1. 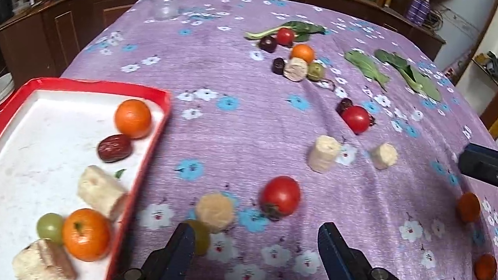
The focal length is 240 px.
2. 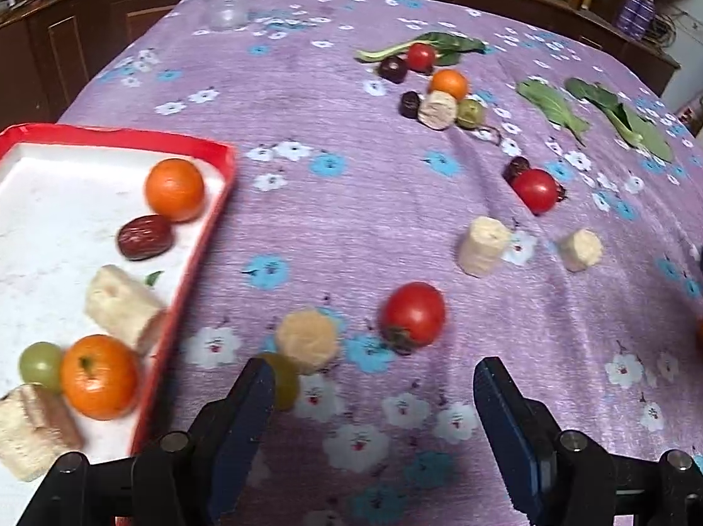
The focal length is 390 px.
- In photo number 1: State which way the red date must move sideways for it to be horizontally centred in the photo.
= right
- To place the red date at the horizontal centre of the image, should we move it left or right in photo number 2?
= right
